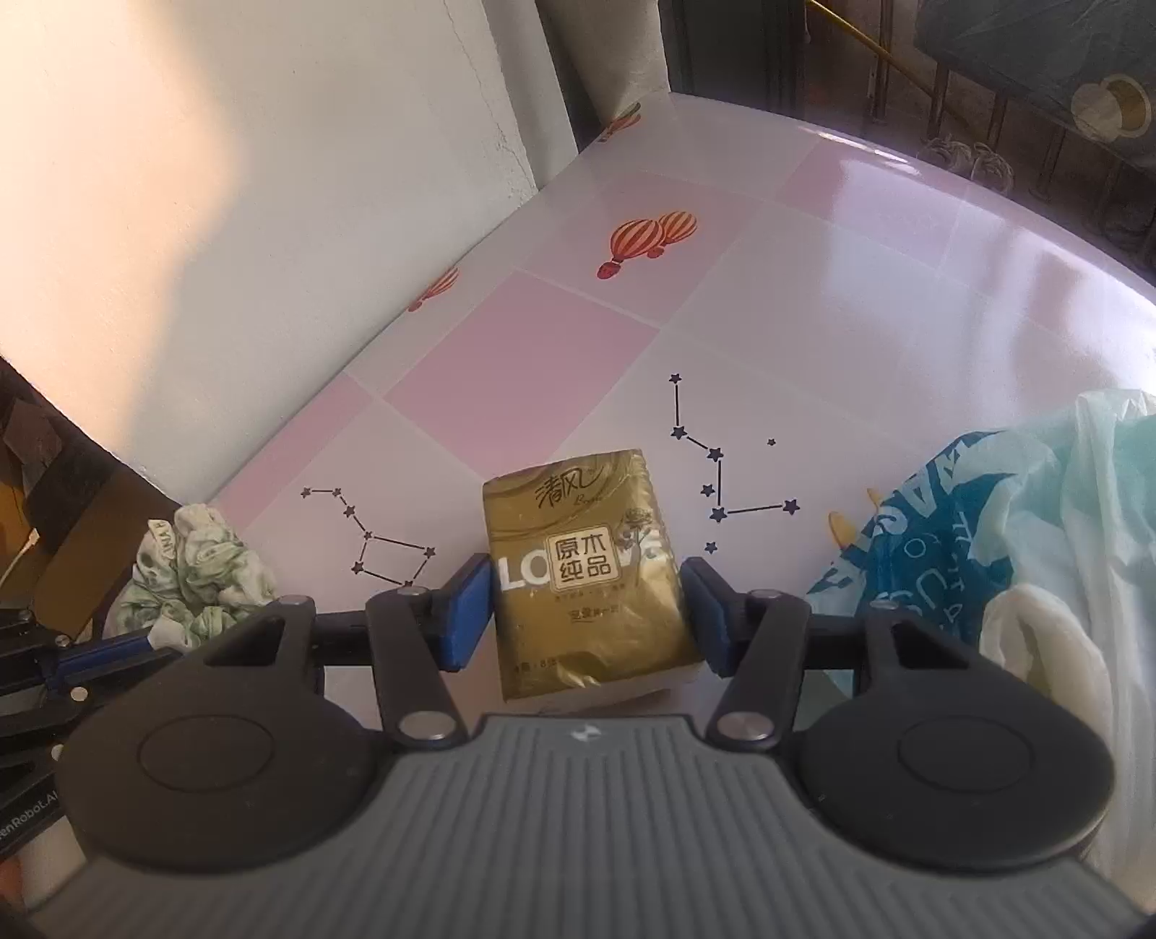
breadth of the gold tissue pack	4.2 cm
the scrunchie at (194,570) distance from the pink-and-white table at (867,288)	33.8 cm
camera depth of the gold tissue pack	12.7 cm
